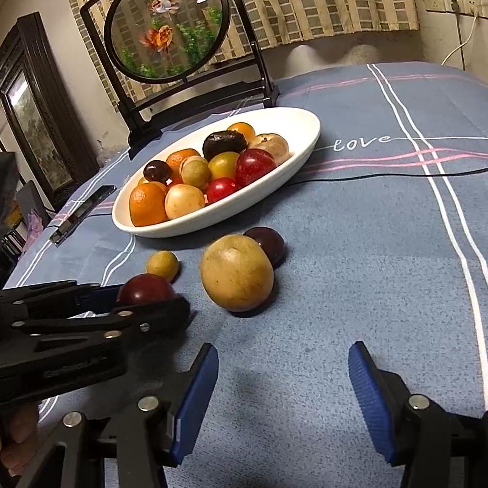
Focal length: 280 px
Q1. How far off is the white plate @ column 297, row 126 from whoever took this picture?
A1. Measured from the camera, the white plate @ column 297, row 126 is 11.7 inches away.

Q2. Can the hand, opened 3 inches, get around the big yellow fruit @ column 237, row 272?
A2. Yep

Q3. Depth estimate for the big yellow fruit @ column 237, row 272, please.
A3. The big yellow fruit @ column 237, row 272 sits 5.9 inches from the camera.

